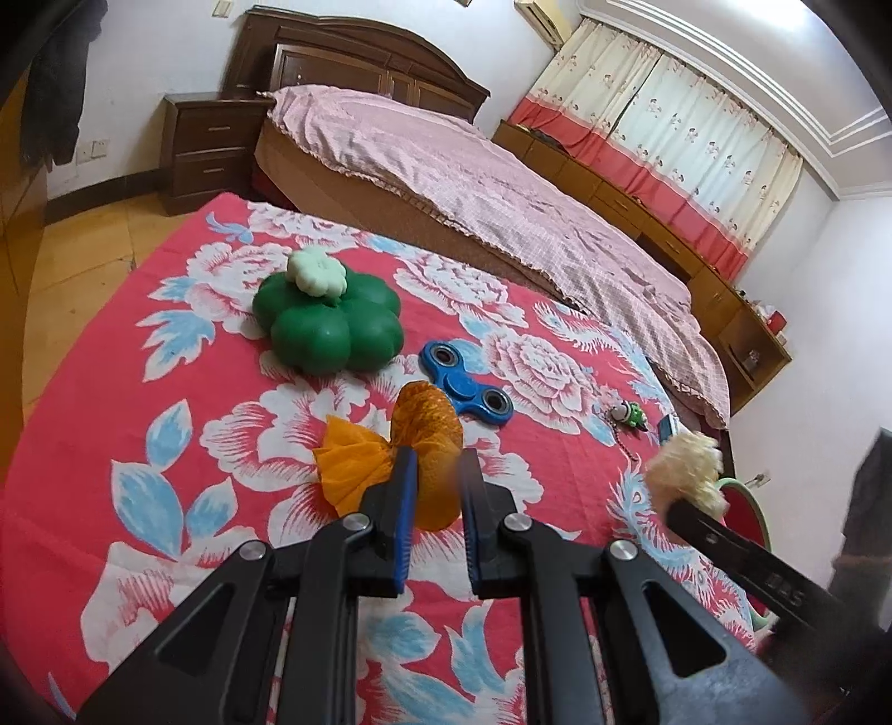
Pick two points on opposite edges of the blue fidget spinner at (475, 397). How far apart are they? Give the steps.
Actual span ≈ 7.1 cm
Edge pixels: (422, 349), (504, 424)
Apparent span = sqrt((504 - 422)^2 + (424 - 349)^2) = 111 px
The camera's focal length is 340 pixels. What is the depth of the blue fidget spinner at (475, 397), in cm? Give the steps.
Distance = focal length * actual span / apparent span = 340 * 7.1 / 111 = 21.7 cm
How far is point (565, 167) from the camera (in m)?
2.550
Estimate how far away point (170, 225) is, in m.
0.962
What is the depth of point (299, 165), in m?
0.966
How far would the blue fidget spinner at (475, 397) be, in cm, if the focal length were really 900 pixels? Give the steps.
Distance = focal length * actual span / apparent span = 900 * 7.1 / 111 = 57.6 cm
